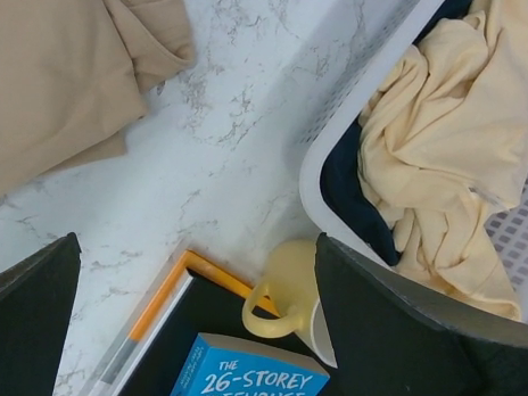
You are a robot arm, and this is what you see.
For the fingertips to be even with the tan t-shirt at (2,52), the arm must advance 176 mm.
To reach the tan t-shirt at (2,52), the hand has to go left.
